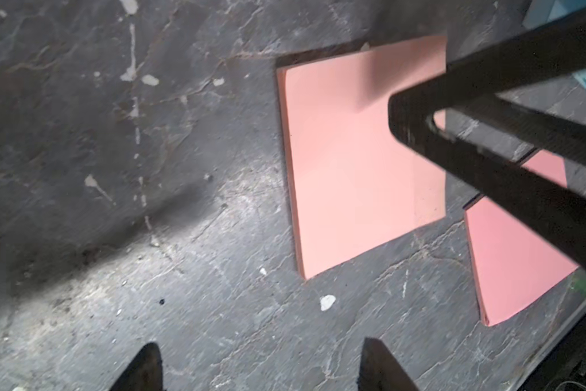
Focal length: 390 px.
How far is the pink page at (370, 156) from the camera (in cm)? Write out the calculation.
True span ~ 7.5 cm
Edges: (360, 52), (380, 244)
Span in the image = sqrt((380 - 360)**2 + (244 - 52)**2) = 193 px
Distance = focal length * true span / span in the image = 390 * 7.5 / 193 = 15.2 cm
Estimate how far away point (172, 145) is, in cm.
11.7
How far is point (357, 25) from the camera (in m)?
0.14
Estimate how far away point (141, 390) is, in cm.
7.6
